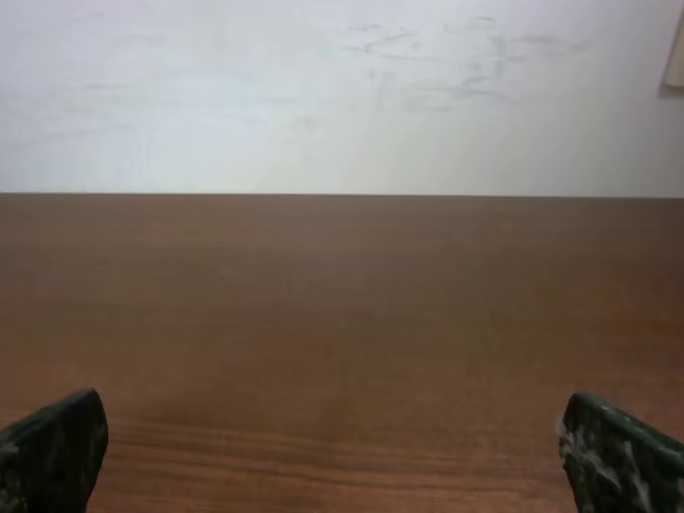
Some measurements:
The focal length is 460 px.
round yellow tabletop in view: False
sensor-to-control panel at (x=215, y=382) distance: Not in frame
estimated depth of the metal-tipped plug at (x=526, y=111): Can't see any metal-tipped plug
